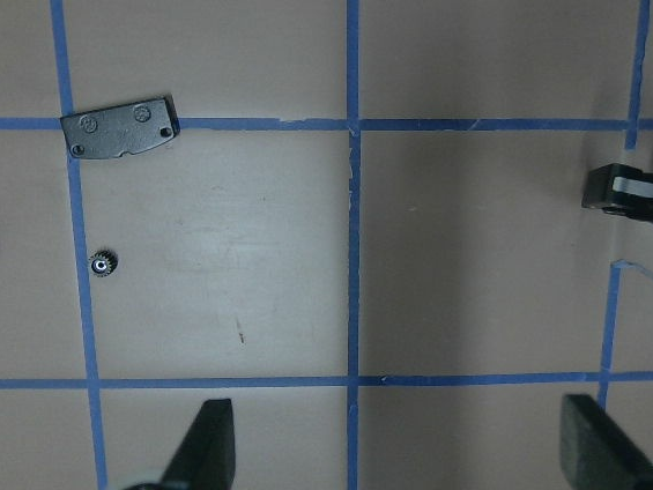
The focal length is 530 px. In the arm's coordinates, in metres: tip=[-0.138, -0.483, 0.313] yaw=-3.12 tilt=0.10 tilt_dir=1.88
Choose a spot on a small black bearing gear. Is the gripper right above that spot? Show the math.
Small black bearing gear: at (103, 261)
Going straight down, the gripper lands at: (356, 209)
Gap right in the picture ≈ -0.221 m
Gap up in the picture ≈ -0.042 m
Picture right, in the arm's axes = (cos(yaw), sin(yaw)) = (cos(-3.12), sin(-3.12)) = (-1.000, -0.022)
Picture up, in the arm's axes = (-sin(yaw), cos(yaw)) = (0.022, -1.000)
Move = gap right × picture right + gap up × picture up = -0.221 × (-1.000, -0.022) + (-0.042) × (0.022, -1.000) = (0.220, 0.047) m
New position = tip + move = (-0.138, -0.483) + (0.220, 0.047) = (0.082, -0.436) m
Distance to move = √(0.220² + 0.047²) = 0.225 m
Lined up (within 0.02 m)? 0.225 ≥ 0.02, so no
